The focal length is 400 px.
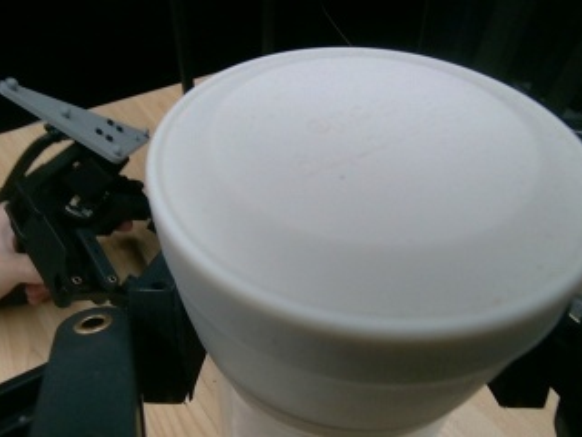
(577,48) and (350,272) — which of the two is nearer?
(350,272)

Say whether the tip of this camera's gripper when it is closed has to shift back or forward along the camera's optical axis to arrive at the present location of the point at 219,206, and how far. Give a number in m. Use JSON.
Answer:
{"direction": "back", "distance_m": 0.057}

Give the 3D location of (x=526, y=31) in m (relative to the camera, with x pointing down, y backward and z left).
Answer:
(-0.849, -1.771, -1.072)

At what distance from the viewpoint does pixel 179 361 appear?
0.073 m

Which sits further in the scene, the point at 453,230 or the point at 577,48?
the point at 577,48

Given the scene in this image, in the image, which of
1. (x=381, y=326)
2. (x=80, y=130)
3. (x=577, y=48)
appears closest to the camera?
(x=381, y=326)

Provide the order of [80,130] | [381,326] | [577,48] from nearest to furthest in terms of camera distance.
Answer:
[381,326] < [80,130] < [577,48]

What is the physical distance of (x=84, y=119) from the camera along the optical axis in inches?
9.83

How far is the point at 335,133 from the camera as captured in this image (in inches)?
2.59

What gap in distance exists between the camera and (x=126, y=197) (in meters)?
0.293

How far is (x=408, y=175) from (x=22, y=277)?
0.302m

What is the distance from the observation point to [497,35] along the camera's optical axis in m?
1.726

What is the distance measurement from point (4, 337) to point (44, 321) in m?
0.026

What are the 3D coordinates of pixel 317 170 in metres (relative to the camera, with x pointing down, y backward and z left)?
(-0.007, -0.060, -0.004)

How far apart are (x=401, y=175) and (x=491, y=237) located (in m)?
0.015

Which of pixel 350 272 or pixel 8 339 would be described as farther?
pixel 8 339

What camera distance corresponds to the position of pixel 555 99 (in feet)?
5.686

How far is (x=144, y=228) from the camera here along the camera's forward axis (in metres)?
0.362

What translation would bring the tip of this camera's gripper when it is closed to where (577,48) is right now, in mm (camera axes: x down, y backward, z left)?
(-715, -1506, -1184)

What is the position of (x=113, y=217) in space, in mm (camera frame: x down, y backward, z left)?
(-1, -288, 128)

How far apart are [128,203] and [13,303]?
0.392 feet

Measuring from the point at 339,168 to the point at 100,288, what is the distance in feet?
0.752

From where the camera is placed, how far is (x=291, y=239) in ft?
0.171

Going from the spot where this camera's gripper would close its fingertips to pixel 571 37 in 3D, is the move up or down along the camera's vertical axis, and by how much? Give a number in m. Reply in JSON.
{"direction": "up", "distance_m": 0.764}

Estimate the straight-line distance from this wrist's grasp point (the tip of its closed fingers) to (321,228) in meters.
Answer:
0.059

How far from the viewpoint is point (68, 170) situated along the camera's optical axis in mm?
249

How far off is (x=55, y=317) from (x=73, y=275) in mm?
82
